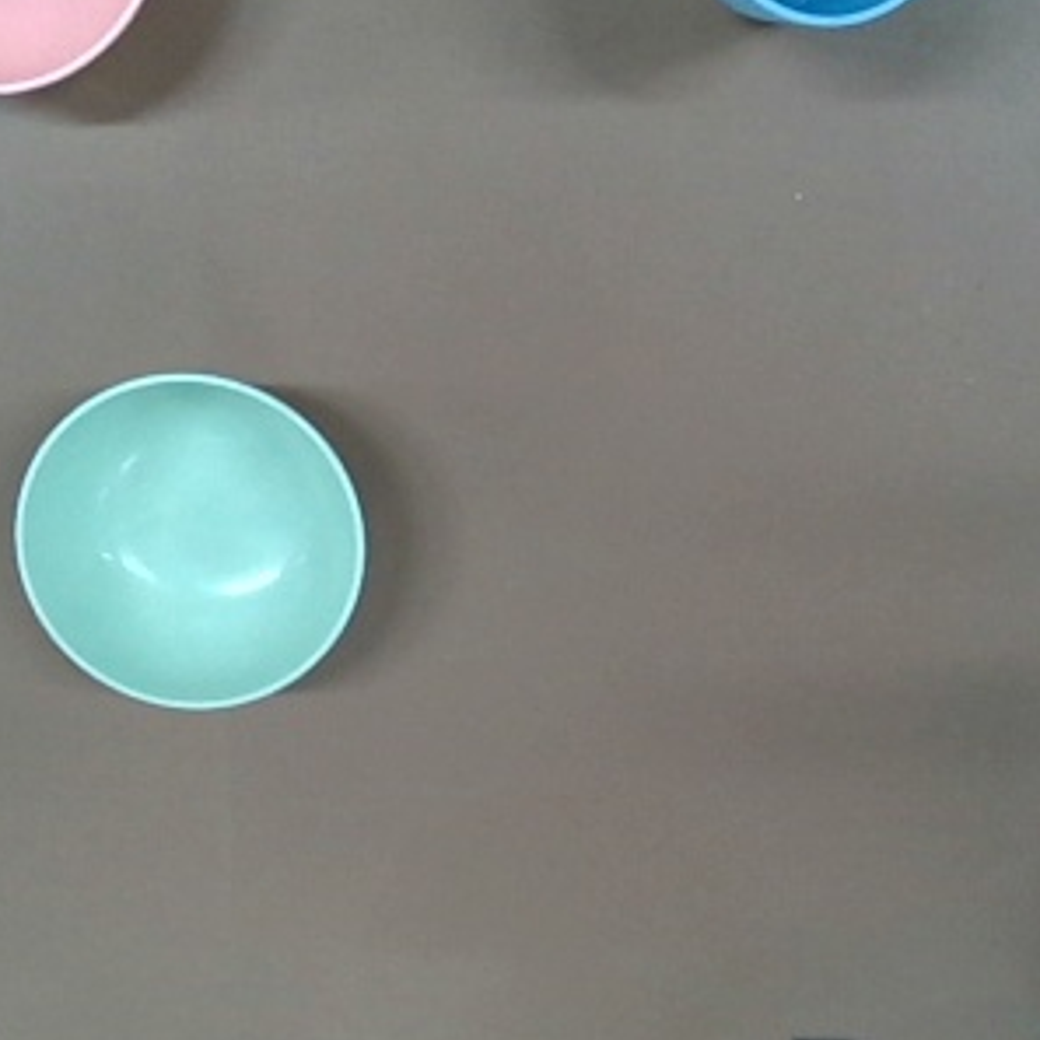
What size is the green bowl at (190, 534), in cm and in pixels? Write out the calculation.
Real span ≈ 13.9 cm
Opposite edges: (19, 542), (362, 542)
Span in the image = 362 − 19 = 343 px
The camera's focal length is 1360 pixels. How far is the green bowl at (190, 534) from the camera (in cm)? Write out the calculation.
Distance = focal length × real span ÷ span in the image = 1360 × 13.9 ÷ 343 = 55.1 cm
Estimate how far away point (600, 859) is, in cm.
63.6
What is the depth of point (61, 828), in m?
0.63
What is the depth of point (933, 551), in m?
0.59
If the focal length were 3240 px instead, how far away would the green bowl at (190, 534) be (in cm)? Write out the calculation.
Distance = focal length × real span ÷ span in the image = 3240 × 13.9 ÷ 343 = 131.3 cm
